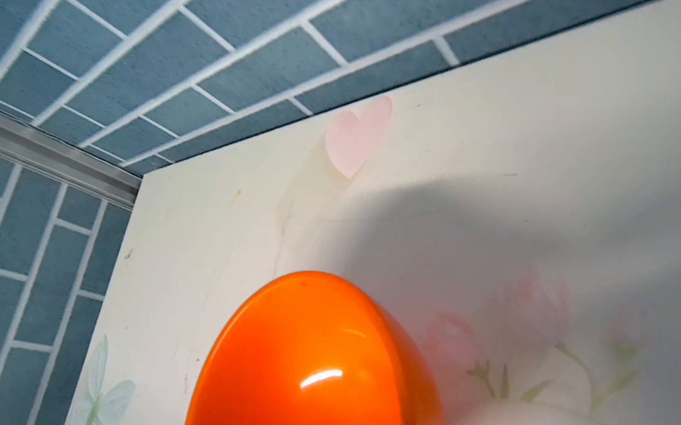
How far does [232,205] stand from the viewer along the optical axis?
34.0cm

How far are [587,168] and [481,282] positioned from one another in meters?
0.06

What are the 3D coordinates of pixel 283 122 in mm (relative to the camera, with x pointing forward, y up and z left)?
(344, 62, 41)

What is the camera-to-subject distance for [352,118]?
0.28 m

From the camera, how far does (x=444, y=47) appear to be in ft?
0.79

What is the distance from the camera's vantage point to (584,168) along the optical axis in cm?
16.1

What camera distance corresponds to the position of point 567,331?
0.457ft

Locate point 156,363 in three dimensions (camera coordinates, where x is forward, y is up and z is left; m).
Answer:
(0.328, -0.110, 0.141)

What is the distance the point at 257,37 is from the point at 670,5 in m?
0.21

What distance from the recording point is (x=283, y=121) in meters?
0.34

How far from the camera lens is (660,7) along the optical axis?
166mm

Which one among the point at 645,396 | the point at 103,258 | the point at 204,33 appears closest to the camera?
the point at 645,396

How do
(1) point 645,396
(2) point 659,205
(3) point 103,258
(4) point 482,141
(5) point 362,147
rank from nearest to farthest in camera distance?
(1) point 645,396 → (2) point 659,205 → (4) point 482,141 → (5) point 362,147 → (3) point 103,258

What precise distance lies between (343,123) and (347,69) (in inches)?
1.18

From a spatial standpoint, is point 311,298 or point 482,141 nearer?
point 311,298

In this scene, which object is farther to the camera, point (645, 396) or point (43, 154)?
point (43, 154)

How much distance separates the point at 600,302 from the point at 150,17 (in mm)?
291

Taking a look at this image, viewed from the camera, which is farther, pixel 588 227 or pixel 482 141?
pixel 482 141

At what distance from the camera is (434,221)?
0.657 feet

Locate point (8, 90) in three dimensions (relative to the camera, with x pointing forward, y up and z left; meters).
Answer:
(0.408, 0.093, 0.280)

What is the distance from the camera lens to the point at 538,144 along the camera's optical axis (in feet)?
0.59
